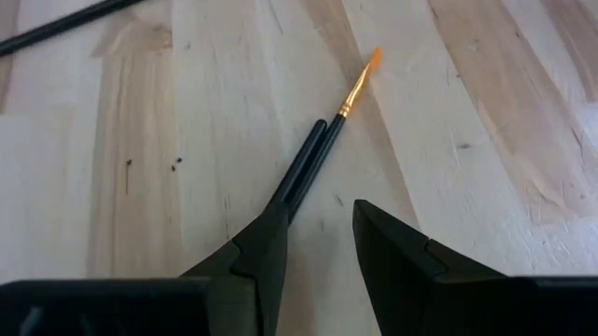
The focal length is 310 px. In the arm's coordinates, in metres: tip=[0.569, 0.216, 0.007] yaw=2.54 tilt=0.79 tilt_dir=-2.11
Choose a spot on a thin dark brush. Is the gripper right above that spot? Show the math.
Thin dark brush: at (330, 141)
Spot straight below the gripper: (325, 223)
Offset right in the image ≈ 0.003 m
Offset up in the image ≈ 0.033 m
Image right, in the arm's axes = (cos(yaw), sin(yaw)) = (cos(2.54), sin(2.54)) = (-0.824, 0.566)
Image up, in the arm's axes = (-sin(yaw), cos(yaw)) = (-0.566, -0.824)
Move = offset right · image right + offset up · image up = 0.003 · (-0.824, 0.566) + 0.033 · (-0.566, -0.824) = (-0.021, -0.025) m
Target = tip + move = (0.569, 0.216) + (-0.021, -0.025) = (0.548, 0.191) m
Distance to move = √((-0.021)² + (-0.025)²) = 0.033 m
Lined up (within 0.02 m)? 0.033 ≥ 0.02, so no
